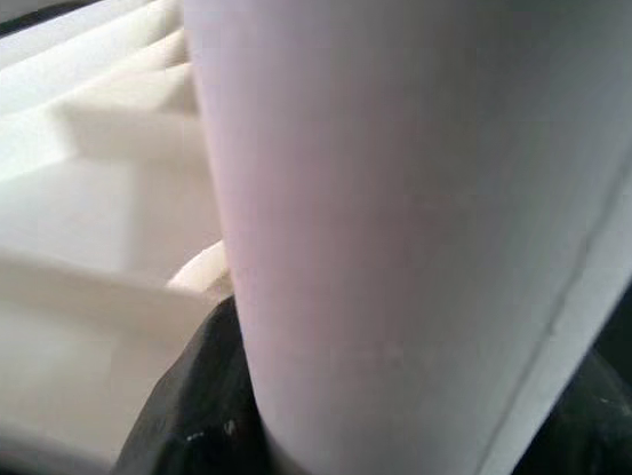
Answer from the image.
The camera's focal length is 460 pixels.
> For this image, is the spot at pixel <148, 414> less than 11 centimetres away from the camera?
Yes.
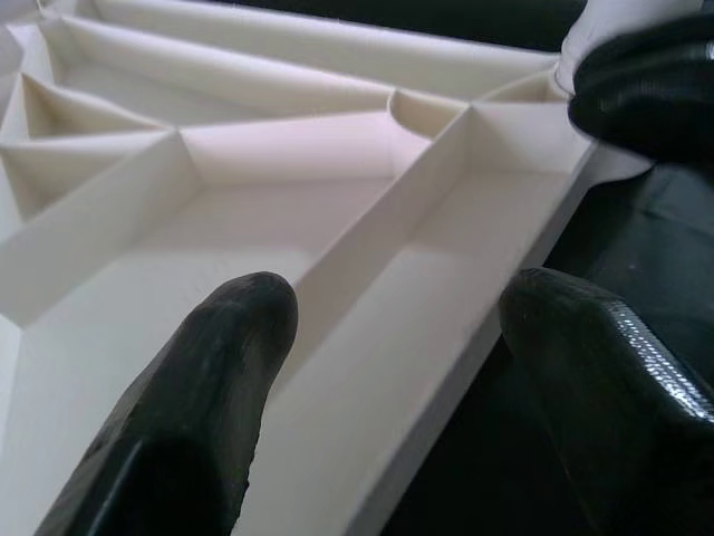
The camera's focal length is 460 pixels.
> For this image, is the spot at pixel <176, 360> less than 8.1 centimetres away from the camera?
Yes.
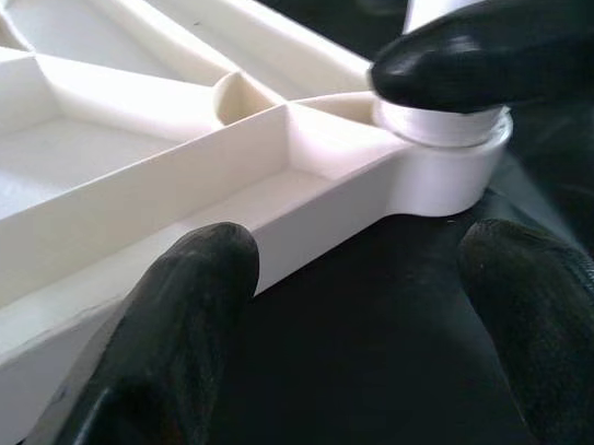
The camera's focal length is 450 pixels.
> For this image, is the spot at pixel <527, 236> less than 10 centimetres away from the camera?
Yes.
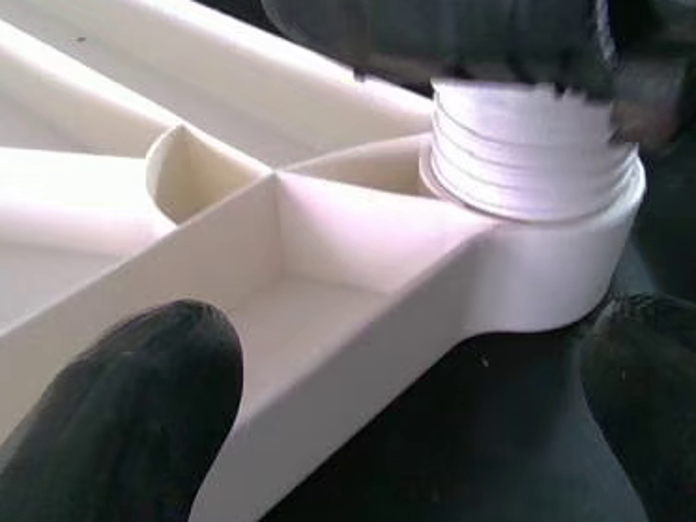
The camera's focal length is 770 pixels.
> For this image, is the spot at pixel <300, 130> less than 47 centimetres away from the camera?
Yes.
